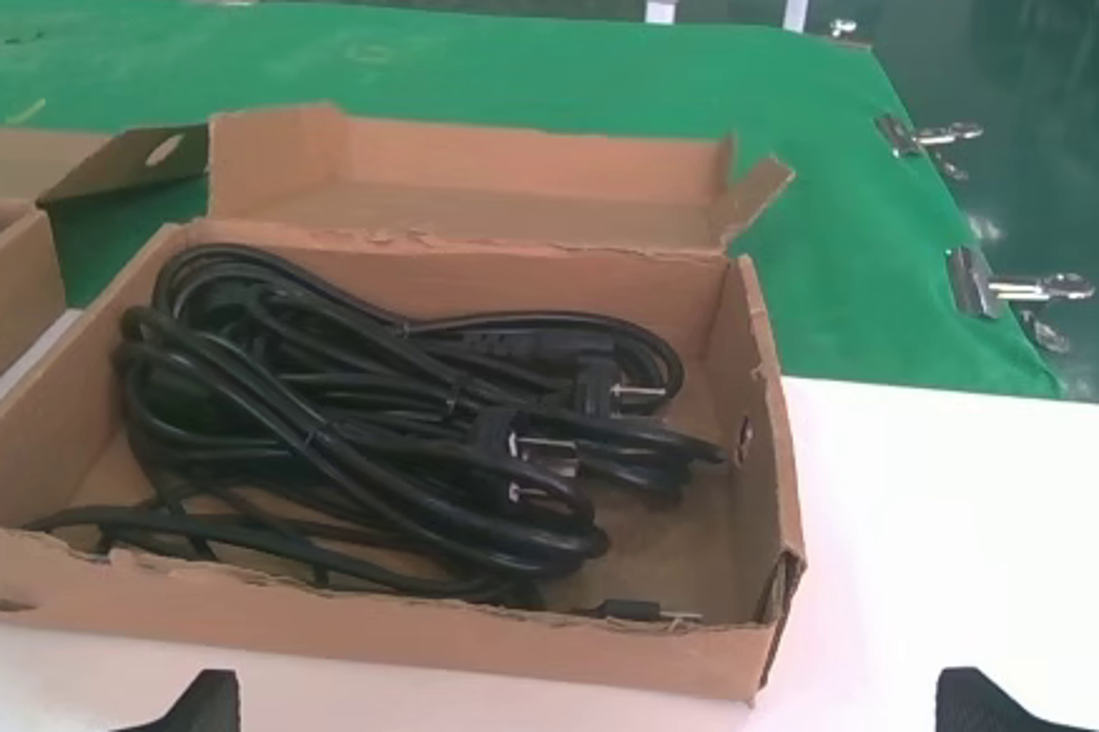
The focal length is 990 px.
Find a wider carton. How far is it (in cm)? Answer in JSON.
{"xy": [367, 204], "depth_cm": 57.2}
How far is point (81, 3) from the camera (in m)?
0.922
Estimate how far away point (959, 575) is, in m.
0.330
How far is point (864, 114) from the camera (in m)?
0.715
